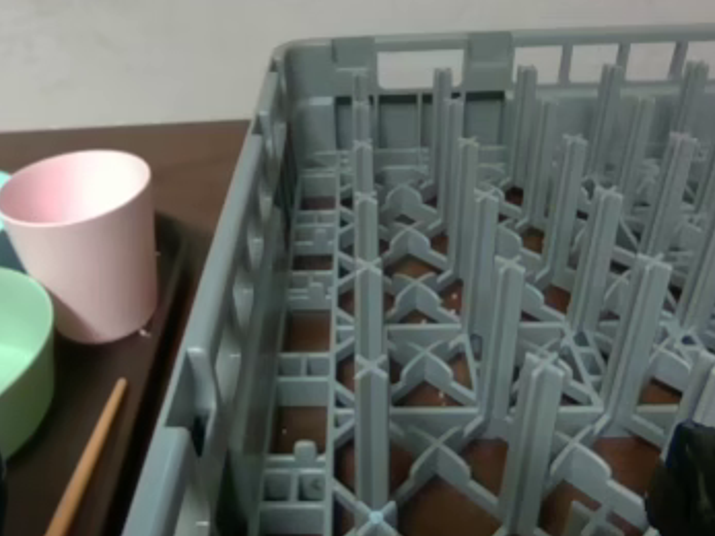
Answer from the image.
[request] If this photo were rotated 180 degrees, which would then sit nearer the bottom edge, the chopstick at (x=73, y=493) or the pink cup at (x=85, y=244)?
[reply] the pink cup
[request] To slide the pink cup at (x=85, y=244) away from the centre of the photo, which side of it should you push on, right or left?
[reply] right
[request] With image rows numbered from the top starting at zero, is the row number of the chopstick at (x=73, y=493) smaller than that of the pink cup at (x=85, y=244)?
[reply] no
